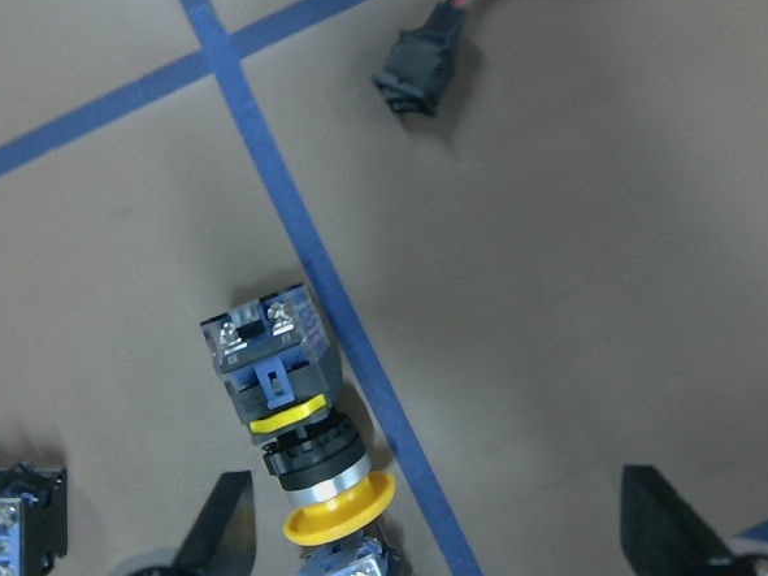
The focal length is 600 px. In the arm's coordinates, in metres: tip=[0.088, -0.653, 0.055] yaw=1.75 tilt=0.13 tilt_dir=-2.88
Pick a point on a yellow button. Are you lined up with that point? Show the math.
Yellow button: pixel (290, 433)
Spot straight below the gripper: (423, 428)
Gap right in the picture ≈ -0.044 m
Gap up in the picture ≈ 0.005 m
Picture right, in the arm's axes = (cos(yaw), sin(yaw)) = (cos(1.75), sin(1.75)) = (-0.178, 0.984)
Picture up, in the arm's axes = (-sin(yaw), cos(yaw)) = (-0.984, -0.178)
Move = gap right · picture right + gap up · picture up = -0.044 · (-0.178, 0.984) + 0.005 · (-0.984, -0.178) = (0.003, -0.044) m
New position = tip + move = (0.088, -0.653) + (0.003, -0.044) = (0.091, -0.697) m
Length of the move = √(0.003² + (-0.044)²) = 0.044 m
Lined up (within 0.02 m)? 0.044 ≥ 0.02, so no
